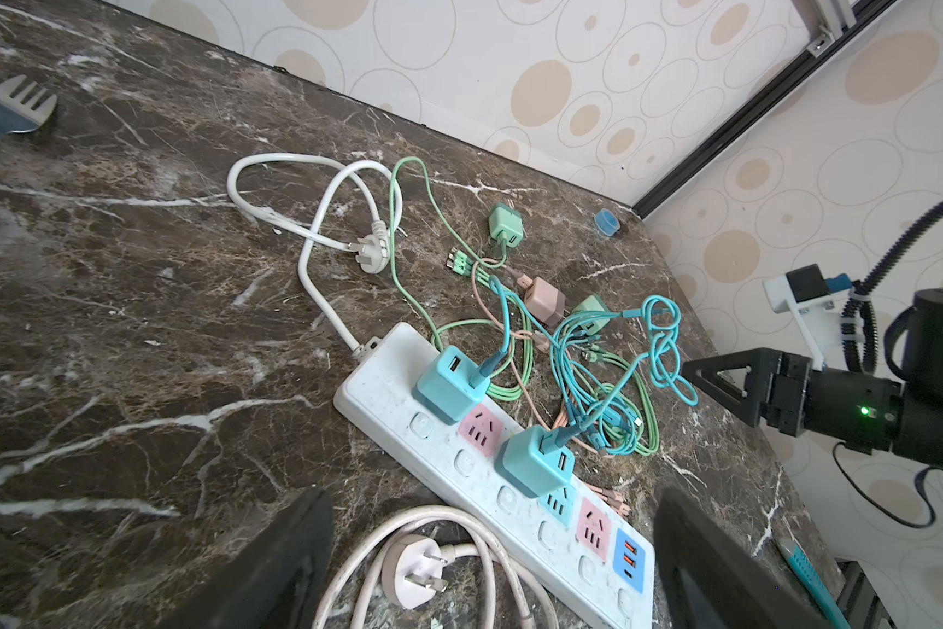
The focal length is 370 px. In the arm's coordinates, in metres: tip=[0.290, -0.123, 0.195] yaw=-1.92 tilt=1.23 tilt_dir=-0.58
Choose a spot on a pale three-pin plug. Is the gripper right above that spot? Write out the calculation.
Pale three-pin plug: at (415, 570)
Spot straight below the gripper: (317, 582)
Offset right in the image ≈ 0.052 m
Offset up in the image ≈ 0.006 m
Image right, in the arm's axes = (cos(yaw), sin(yaw)) = (cos(-1.92), sin(-1.92)) = (-0.342, -0.940)
Image up, in the arm's axes = (-sin(yaw), cos(yaw)) = (0.940, -0.342)
Move = offset right × image right + offset up × image up = 0.052 × (-0.342, -0.940) + 0.006 × (0.940, -0.342) = (-0.012, -0.051) m
Goal = tip + move = (0.290, -0.123) + (-0.012, -0.051) = (0.278, -0.174) m
Length of the move = √((-0.012)² + (-0.051)²) = 0.052 m
Lined up (within 0.02 m)? 0.052 ≥ 0.02, so no
